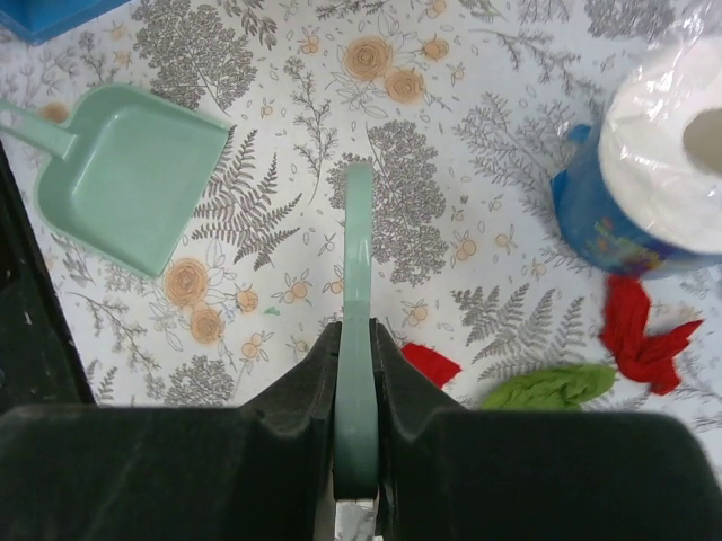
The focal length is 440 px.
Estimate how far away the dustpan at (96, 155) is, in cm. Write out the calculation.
Physical size ≈ 13.9 cm
Edges: (59, 231), (131, 85)
Apparent size = √((131 - 59)² + (231 - 85)²) = 163 px
Depth = focal length × physical size / apparent size = 440 × 13.9 / 163 = 37.5 cm
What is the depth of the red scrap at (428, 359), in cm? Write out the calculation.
Physical size ≈ 3.8 cm
Edges: (409, 343), (450, 378)
Apparent size = √((450 - 409)² + (378 - 343)²) = 54 px
Depth = focal length × physical size / apparent size = 440 × 3.8 / 54 = 31.0 cm
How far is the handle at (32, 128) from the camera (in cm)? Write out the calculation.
Physical size ≈ 2.3 cm
Edges: (26, 142), (38, 118)
Apparent size = √((38 - 26)² + (142 - 118)²) = 27 px
Depth = focal length × physical size / apparent size = 440 × 2.3 / 27 = 37.5 cm
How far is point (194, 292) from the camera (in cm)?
36.2
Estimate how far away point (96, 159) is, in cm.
39.8
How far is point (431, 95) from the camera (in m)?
0.349
